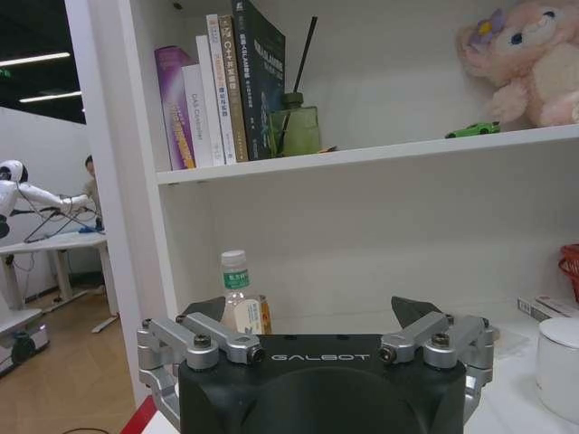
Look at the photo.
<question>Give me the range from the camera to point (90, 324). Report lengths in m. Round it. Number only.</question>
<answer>3.04</answer>
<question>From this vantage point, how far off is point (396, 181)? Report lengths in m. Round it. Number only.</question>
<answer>0.75</answer>
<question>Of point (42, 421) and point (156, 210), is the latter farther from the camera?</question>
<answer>no</answer>
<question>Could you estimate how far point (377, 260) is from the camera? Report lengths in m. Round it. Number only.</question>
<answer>0.78</answer>
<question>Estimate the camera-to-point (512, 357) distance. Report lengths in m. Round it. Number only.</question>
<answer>0.55</answer>
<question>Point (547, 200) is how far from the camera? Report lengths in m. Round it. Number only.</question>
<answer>0.73</answer>
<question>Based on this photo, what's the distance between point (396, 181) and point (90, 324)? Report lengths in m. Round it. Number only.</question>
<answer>3.15</answer>
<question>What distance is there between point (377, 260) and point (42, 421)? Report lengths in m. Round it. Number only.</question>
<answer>1.98</answer>
